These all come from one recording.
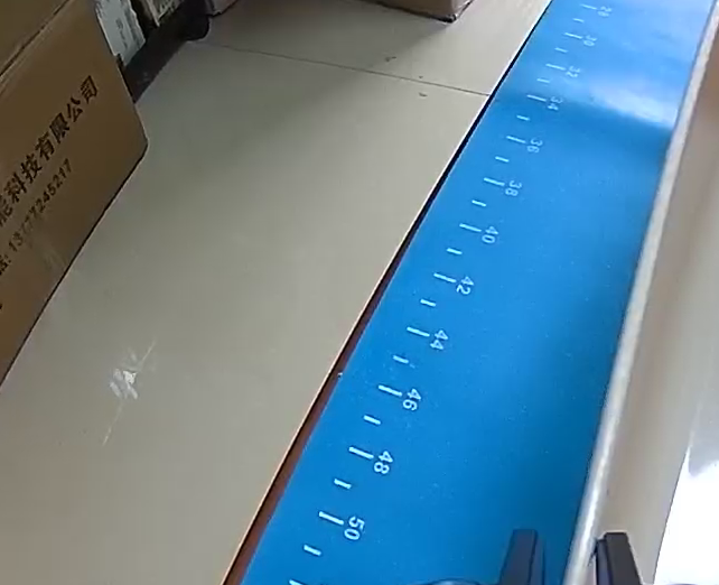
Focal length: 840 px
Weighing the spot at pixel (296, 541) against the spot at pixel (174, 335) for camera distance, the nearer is the spot at pixel (296, 541).
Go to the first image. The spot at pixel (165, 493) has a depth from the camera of 707 millimetres.
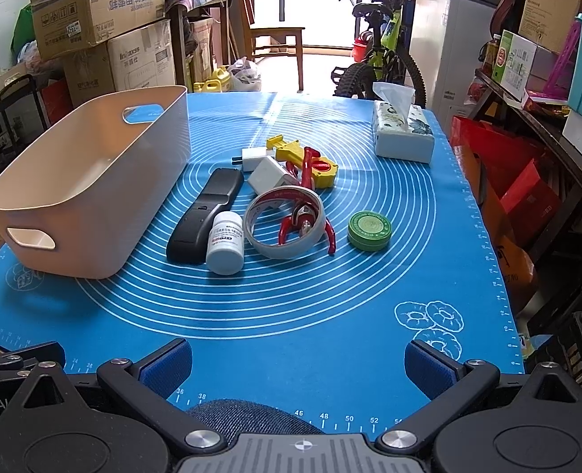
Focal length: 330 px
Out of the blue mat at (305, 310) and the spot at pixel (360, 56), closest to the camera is the blue mat at (305, 310).
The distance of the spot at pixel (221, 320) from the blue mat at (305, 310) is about 78 millimetres.
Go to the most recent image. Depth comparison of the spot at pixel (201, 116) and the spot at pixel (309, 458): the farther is the spot at pixel (201, 116).
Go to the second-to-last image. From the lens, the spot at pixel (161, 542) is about 684 millimetres away.
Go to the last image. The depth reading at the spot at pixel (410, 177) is 467 millimetres.
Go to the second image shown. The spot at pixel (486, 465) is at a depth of 40 millimetres.
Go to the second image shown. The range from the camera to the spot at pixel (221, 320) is 295 millimetres.
